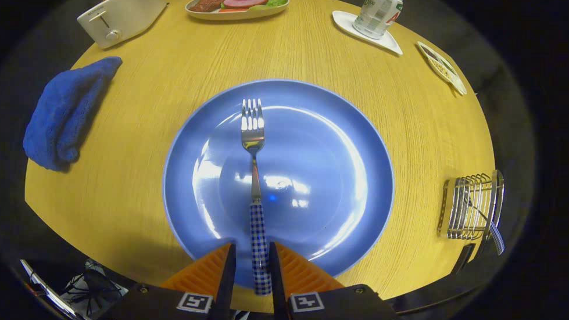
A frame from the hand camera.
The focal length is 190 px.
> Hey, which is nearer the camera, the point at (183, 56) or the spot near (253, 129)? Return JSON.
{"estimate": "spot near (253, 129)"}
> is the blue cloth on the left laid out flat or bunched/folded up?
It's folded up into a thick bundle.
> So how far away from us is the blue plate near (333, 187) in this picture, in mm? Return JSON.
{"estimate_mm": 175}
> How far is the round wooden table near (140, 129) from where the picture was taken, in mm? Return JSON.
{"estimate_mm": 168}
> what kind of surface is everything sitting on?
The things are on a light wood-grain tabletop with a curved edge.
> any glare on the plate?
Yes, there are bright white reflections on the plate's shiny surface.
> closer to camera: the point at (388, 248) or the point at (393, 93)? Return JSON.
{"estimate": "point at (388, 248)"}
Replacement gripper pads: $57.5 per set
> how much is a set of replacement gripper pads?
$57.5 per set
